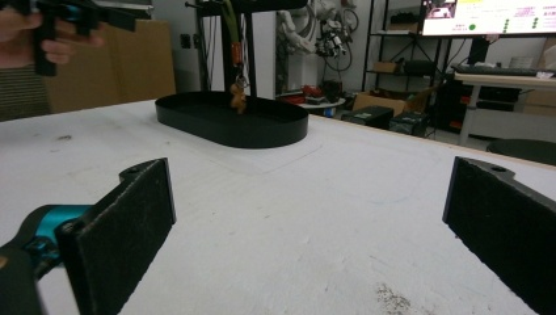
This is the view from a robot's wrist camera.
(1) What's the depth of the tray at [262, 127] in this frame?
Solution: 36.0 cm
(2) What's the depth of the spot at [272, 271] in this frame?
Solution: 17.8 cm
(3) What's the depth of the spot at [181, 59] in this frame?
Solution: 220.8 cm
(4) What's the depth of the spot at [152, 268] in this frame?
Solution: 17.9 cm
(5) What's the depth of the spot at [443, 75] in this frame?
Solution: 253.1 cm
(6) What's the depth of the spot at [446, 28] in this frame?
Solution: 143.2 cm
